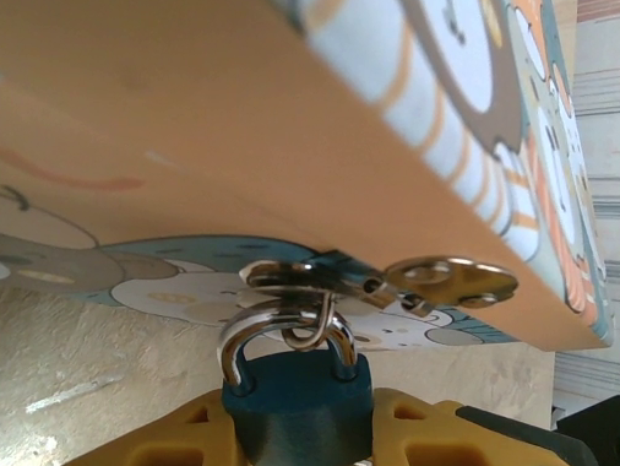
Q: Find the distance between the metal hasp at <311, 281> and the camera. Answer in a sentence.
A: The camera is separated from the metal hasp at <311, 281> by 3.0 in.
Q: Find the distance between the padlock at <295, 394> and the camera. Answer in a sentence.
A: The camera is separated from the padlock at <295, 394> by 3.2 in.
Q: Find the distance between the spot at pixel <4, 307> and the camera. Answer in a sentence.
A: The camera is separated from the spot at pixel <4, 307> by 4.1 in.
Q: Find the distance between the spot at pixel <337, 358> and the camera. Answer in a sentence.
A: The camera is separated from the spot at pixel <337, 358> by 3.3 in.
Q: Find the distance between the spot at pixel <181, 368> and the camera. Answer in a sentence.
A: The camera is separated from the spot at pixel <181, 368> by 5.6 in.
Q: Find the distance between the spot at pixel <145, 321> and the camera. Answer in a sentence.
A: The camera is separated from the spot at pixel <145, 321> by 5.2 in.
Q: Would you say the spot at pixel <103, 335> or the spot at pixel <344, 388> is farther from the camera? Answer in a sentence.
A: Comparing the spot at pixel <103, 335> with the spot at pixel <344, 388>, the object at greater depth is the spot at pixel <103, 335>.
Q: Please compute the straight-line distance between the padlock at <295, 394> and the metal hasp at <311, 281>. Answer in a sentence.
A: In the real scene, the padlock at <295, 394> and the metal hasp at <311, 281> are separated by 0.8 in, point to point.
